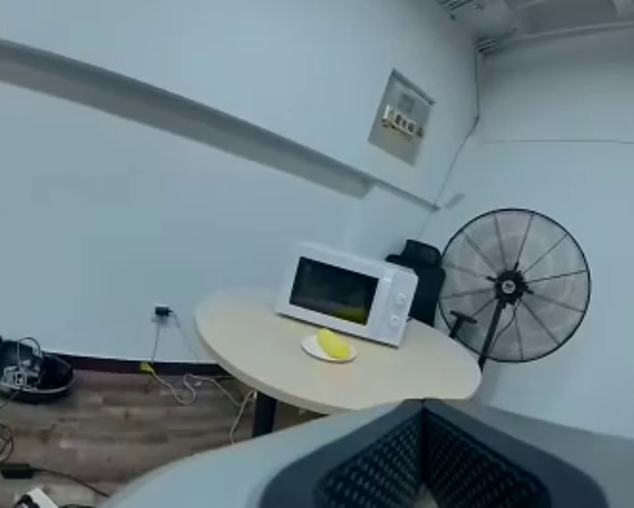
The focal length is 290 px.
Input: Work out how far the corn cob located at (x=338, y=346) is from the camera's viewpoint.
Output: Around 0.771 meters.
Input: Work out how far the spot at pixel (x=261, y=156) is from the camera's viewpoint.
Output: Around 1.715 meters.
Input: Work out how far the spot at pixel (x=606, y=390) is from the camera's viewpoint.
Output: Around 0.957 meters.
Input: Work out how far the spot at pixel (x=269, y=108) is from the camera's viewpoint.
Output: Around 1.517 meters.
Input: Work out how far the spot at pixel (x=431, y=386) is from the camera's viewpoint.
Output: Around 0.680 meters.
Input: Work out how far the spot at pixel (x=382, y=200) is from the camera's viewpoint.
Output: Around 2.027 meters.
